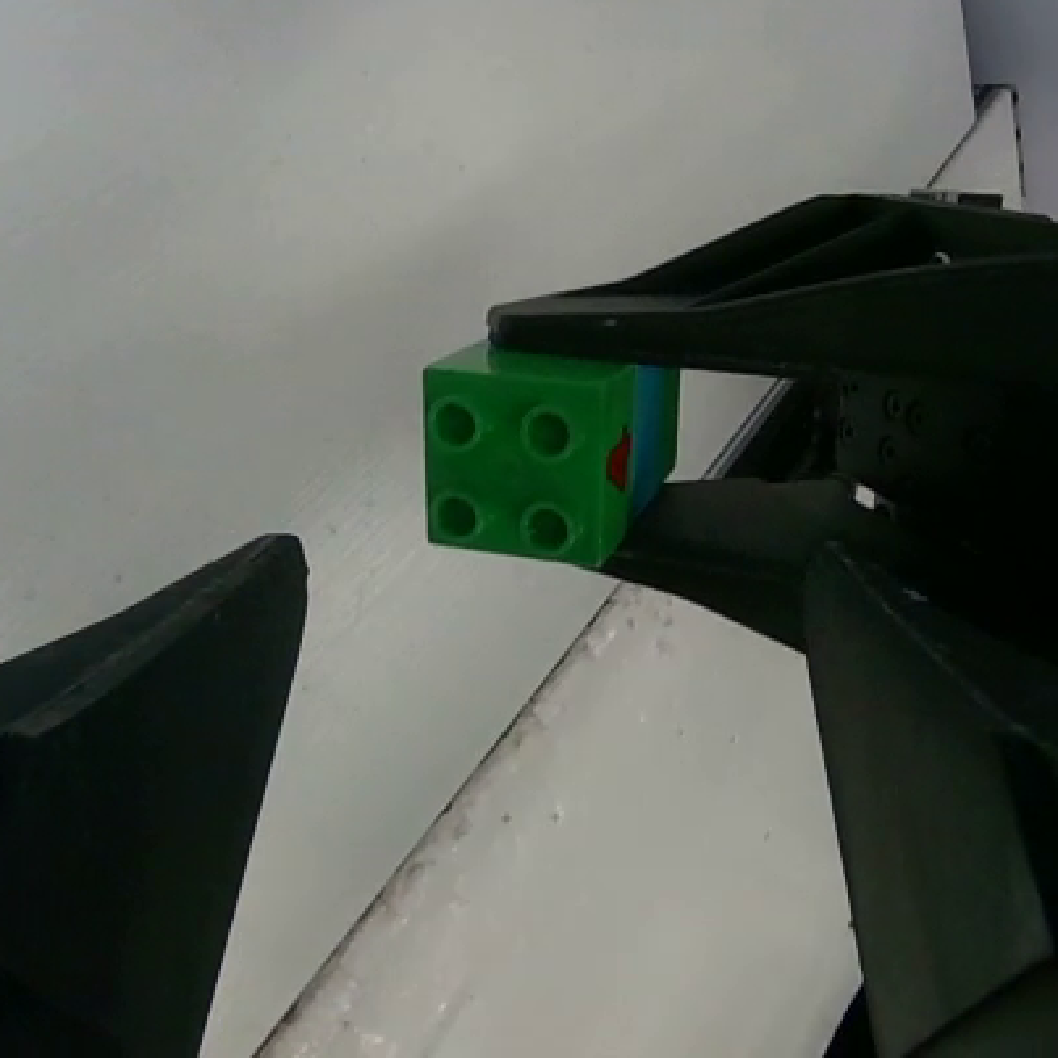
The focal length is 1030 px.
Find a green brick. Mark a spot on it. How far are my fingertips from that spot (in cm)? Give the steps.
Where the fingertips would meet: at (547, 562), depth ≈ 14.9 cm
Green brick: at (529, 429), depth ≈ 16.4 cm
Forward = object depth − fingertip depth = 16.4 − 14.9 = 1.5 cm
Right of the fingertips ≈ -0.3 cm
Down from the fingertips ≈ -1.9 cm
Total distance = √(forward² + right² + down²) = √(1.5² + (-0.3)² + (-1.9)²) = 2.4 cm
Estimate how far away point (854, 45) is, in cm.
55.7
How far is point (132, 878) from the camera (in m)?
0.094
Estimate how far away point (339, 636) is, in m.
0.380
